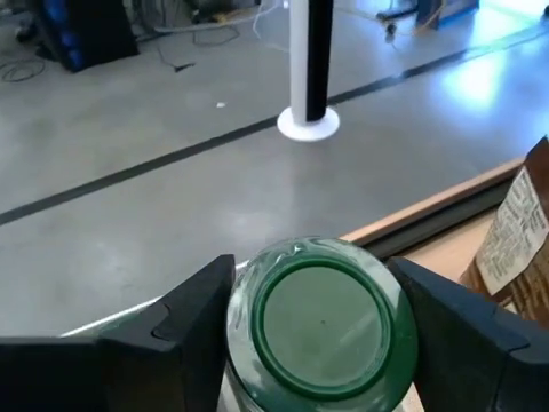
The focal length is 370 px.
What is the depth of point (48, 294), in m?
1.26
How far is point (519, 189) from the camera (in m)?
0.19
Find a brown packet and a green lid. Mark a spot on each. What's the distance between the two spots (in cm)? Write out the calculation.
Brown packet: pixel (540, 258), depth ~ 17.4 cm
Green lid: pixel (321, 326), depth ~ 8.0 cm
Gap across the image ~ 11.7 cm
Depth gap = 17.4 - 8.0 = 9.4 cm
Total distance = sqrt(gap across the image**2 + depth gap**2) = sqrt(11.7**2 + 9.4**2) = 15.0 cm
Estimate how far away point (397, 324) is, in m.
0.08
